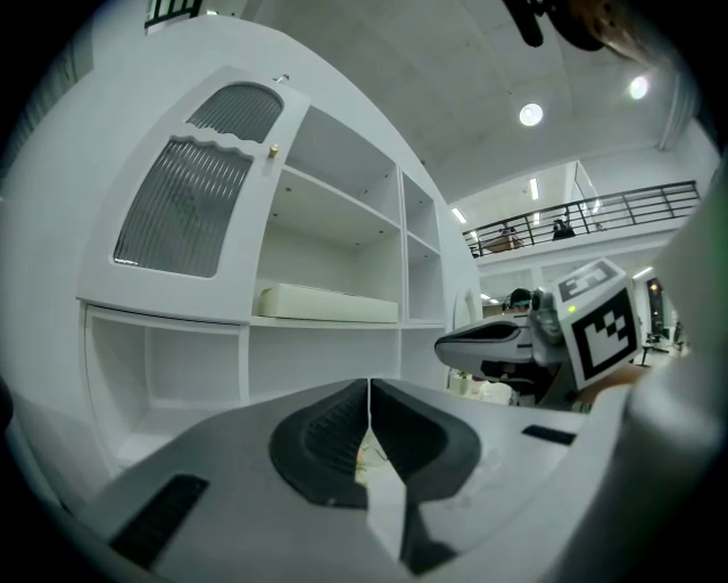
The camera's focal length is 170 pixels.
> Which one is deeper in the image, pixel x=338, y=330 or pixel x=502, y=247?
pixel x=502, y=247
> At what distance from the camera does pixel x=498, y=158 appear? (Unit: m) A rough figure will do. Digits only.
3.05
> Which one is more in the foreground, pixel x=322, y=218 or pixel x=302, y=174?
pixel x=302, y=174
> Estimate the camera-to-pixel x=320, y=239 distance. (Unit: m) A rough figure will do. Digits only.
0.61
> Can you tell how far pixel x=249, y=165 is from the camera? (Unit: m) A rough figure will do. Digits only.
0.24
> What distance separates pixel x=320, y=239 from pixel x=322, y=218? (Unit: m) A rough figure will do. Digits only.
0.13
